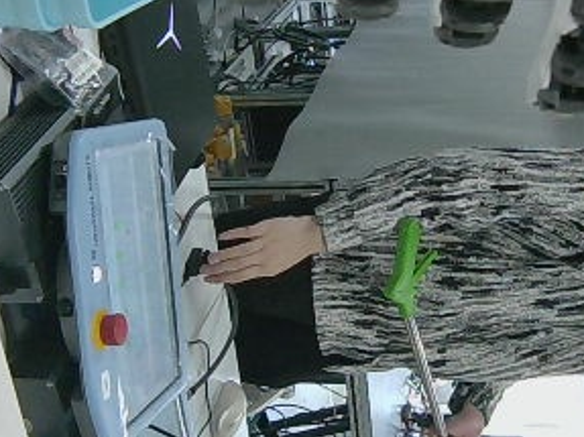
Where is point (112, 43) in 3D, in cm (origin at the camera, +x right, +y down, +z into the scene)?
(-19.5, -19.2, 105.4)

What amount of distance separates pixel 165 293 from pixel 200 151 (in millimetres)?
342

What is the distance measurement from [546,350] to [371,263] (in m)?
0.378

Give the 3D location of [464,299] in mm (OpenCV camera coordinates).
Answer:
(323, 152, 1737)

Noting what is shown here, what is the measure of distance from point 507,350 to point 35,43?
117.2 cm

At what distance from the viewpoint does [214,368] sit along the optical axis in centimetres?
144.4

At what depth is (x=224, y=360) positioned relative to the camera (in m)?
1.505

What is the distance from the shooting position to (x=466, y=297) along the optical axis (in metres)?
1.735

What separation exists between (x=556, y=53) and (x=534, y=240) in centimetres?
155.6

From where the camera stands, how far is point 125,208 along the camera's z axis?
2.997 feet

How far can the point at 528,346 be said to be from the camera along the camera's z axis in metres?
1.758

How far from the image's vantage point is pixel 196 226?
1370 millimetres

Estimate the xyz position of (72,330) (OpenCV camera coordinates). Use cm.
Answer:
(-18.8, 9.7, 83.3)

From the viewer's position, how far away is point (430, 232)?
1.726 meters

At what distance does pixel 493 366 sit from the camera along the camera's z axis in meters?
1.780

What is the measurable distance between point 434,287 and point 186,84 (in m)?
0.713

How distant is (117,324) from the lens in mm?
842
